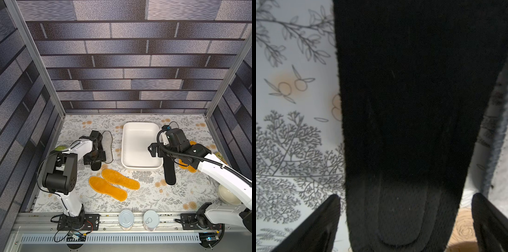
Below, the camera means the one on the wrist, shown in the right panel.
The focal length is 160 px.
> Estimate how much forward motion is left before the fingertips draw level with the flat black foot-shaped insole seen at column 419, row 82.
about 0.4 inches
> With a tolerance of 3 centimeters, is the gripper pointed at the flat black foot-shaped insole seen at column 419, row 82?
no
